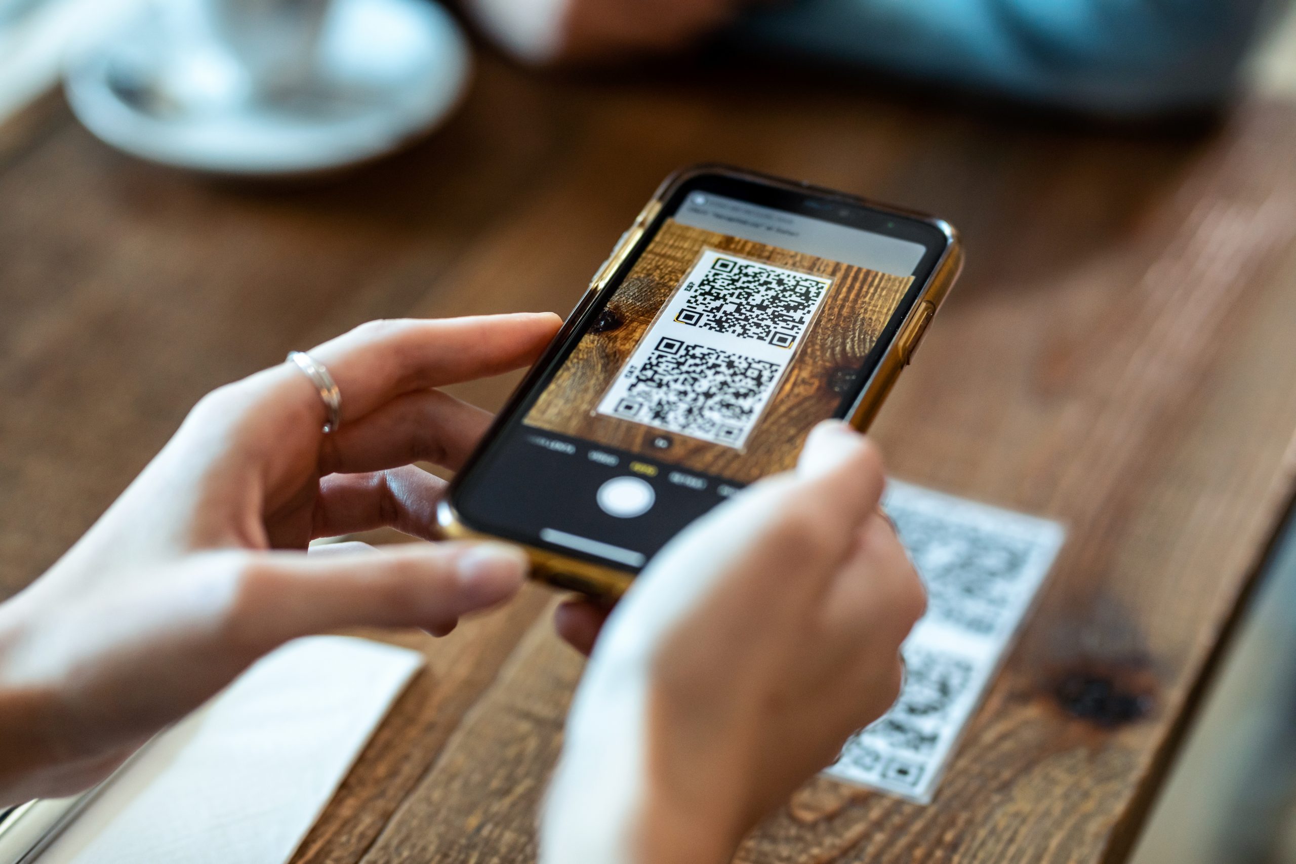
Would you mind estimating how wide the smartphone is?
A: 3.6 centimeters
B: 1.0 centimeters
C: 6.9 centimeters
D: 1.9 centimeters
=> C
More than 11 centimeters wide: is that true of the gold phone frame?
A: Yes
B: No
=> B
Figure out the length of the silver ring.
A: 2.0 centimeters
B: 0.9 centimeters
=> A
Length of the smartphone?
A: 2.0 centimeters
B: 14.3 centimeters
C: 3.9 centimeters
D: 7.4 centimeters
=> B
